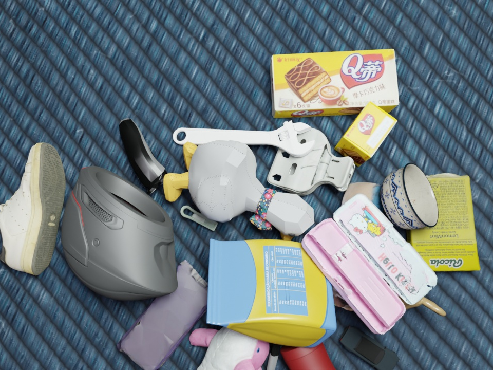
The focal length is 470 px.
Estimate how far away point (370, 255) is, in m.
0.77
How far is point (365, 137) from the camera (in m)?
0.83
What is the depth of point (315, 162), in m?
0.84
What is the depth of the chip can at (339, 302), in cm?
86.0
